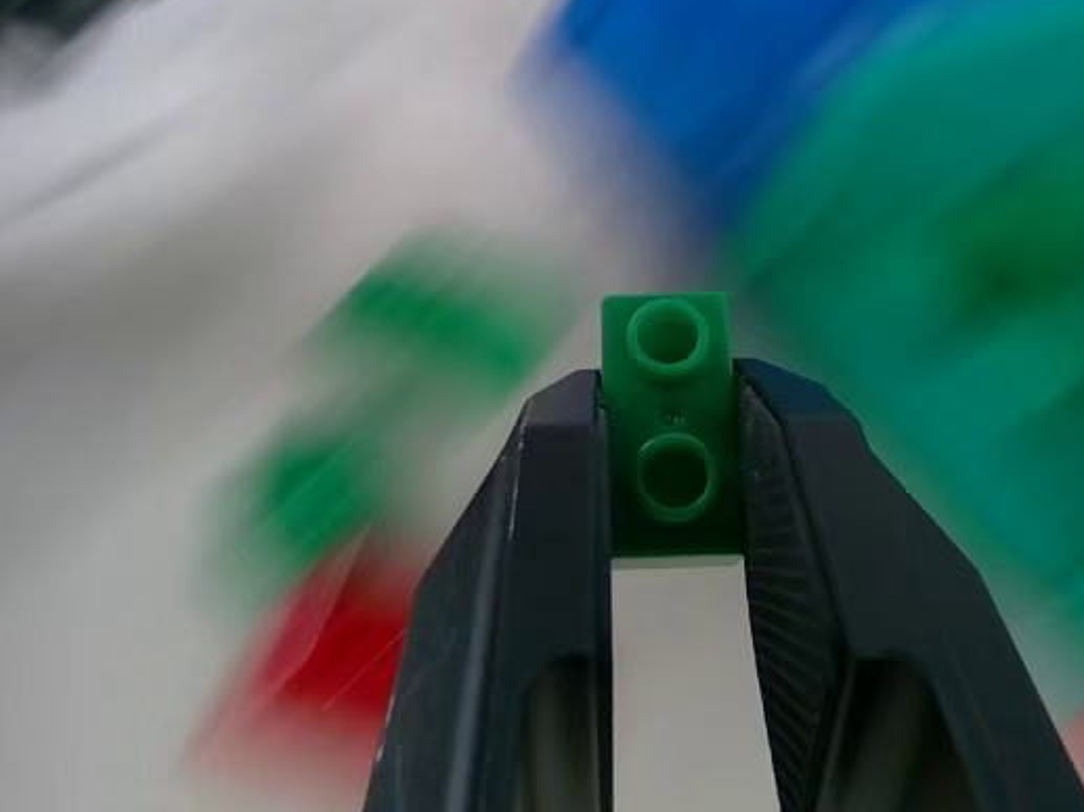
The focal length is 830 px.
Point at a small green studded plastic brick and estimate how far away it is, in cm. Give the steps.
Location: (667, 387)
Edges: (662, 297), (678, 555)
Size in the image = sqrt((678 - 662)^2 + (555 - 297)^2) = 258 px
Real size ≈ 2.9 cm
Depth = focal length * real size / size in the image = 830 * 2.9 / 258 = 9.3 cm
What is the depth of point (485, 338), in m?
0.228
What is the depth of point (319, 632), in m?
0.165
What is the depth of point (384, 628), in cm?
16.6
